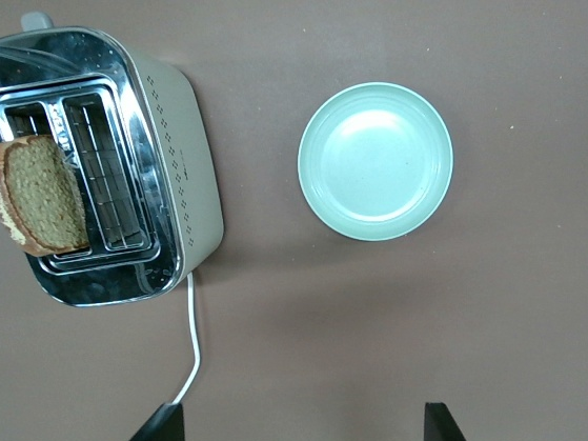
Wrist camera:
**Question:** Which side of the toaster do I put my fingers on to slide it farther from the gripper, left or right, in the camera view?
**Answer:** right

**Question:** Panning which way, left or right, would be sensible if you want the toaster centred in the shot?
**Answer:** left

